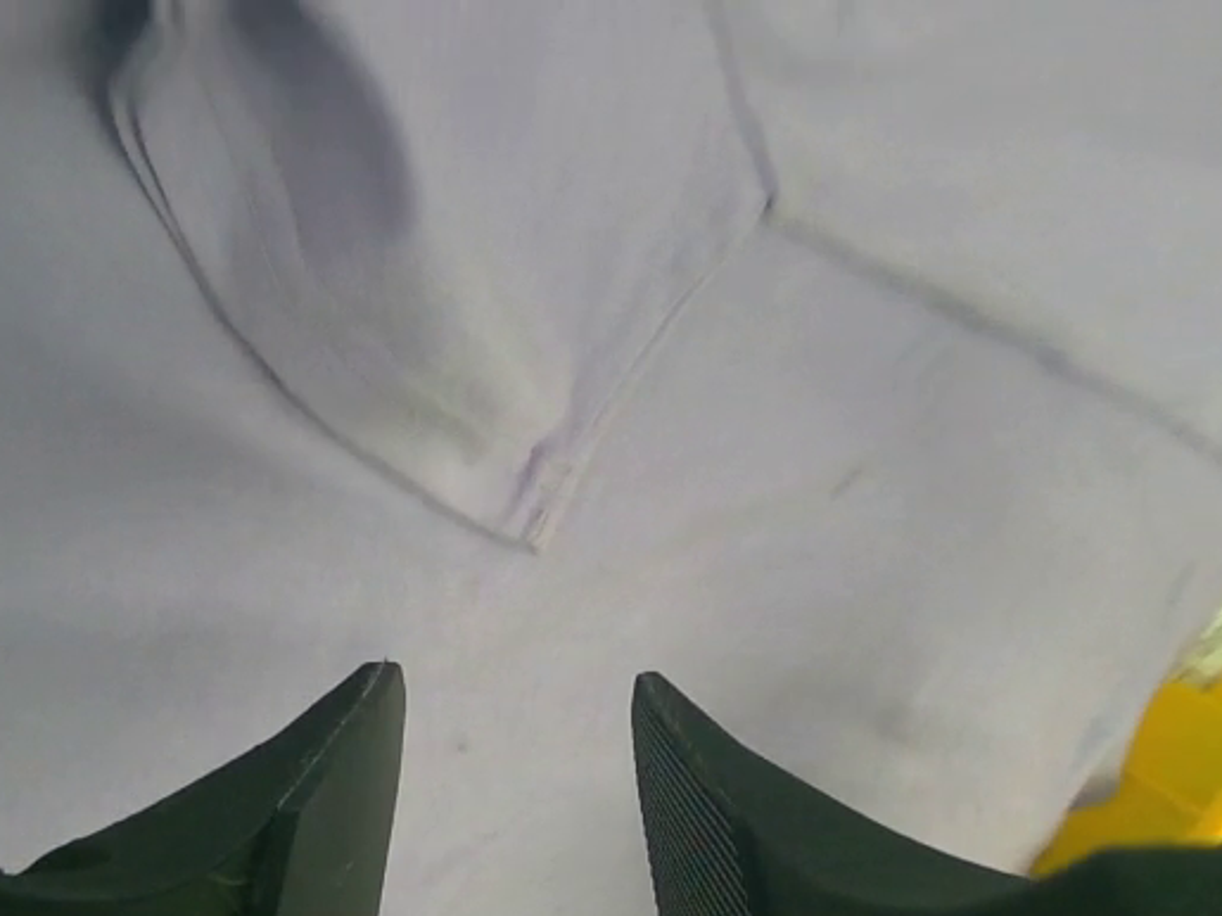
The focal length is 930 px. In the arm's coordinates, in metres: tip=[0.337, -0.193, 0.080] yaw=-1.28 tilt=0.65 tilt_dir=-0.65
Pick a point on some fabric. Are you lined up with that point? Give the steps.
Fabric: pixel (79, 558)
Going straight down, the gripper lands at: (360, 543)
Offset right in the image ≈ -0.052 m
Offset up in the image ≈ 0.009 m
Image right, in the arm's axes = (cos(yaw), sin(yaw)) = (cos(-1.28), sin(-1.28)) = (0.287, -0.958)
Image up, in the arm's axes = (-sin(yaw), cos(yaw)) = (0.958, 0.287)
Move = offset right · image right + offset up · image up = -0.052 · (0.287, -0.958) + 0.009 · (0.958, 0.287) = (-0.006, 0.052) m
Target = tip + move = (0.337, -0.193) + (-0.006, 0.052) = (0.331, -0.141) m
Length of the move = √((-0.006)² + 0.052²) = 0.052 m
Lined up (within 0.02 m)? 0.052 ≥ 0.02, so no
